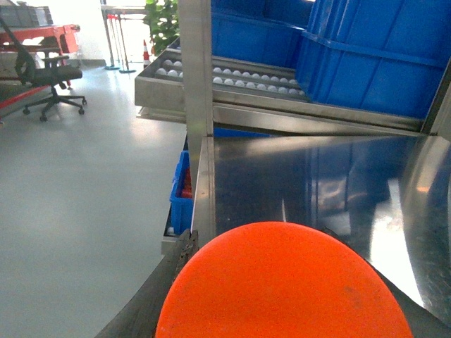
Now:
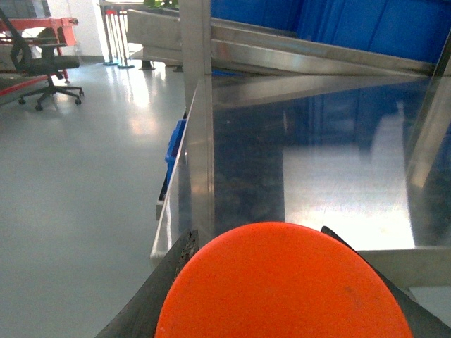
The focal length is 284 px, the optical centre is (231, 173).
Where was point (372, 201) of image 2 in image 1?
hidden
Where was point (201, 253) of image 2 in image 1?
on the gripper
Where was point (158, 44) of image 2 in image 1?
[163, 106]
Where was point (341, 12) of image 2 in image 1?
[335, 73]
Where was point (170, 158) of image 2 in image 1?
[175, 198]
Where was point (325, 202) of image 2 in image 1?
hidden
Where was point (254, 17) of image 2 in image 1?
[254, 55]
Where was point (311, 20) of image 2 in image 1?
[308, 70]
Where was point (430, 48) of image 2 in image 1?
[418, 105]
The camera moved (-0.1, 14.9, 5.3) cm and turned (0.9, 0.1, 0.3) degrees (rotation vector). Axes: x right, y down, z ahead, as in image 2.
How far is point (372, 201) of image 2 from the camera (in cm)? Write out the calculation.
In image 1: hidden, so can't triangulate
Depth by eye ≈ 26.1 cm
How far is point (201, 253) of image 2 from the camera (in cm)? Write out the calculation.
In image 1: it moves with the camera, so can't triangulate
Depth by eye ≈ 6.5 cm
